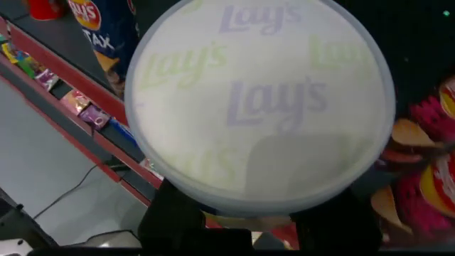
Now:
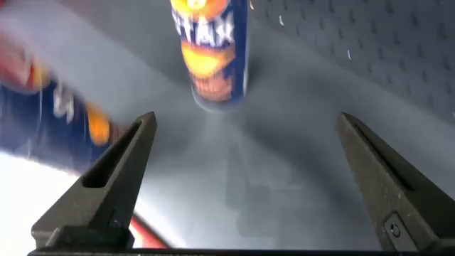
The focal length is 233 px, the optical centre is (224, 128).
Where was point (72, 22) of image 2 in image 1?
hidden
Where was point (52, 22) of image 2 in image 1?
hidden
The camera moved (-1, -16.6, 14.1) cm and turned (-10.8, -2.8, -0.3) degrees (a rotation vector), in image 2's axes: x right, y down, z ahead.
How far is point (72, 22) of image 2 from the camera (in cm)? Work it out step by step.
In image 1: hidden, so can't triangulate
Depth ≈ 32.5 cm
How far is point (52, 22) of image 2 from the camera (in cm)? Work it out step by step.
In image 1: hidden, so can't triangulate
Depth ≈ 32.4 cm
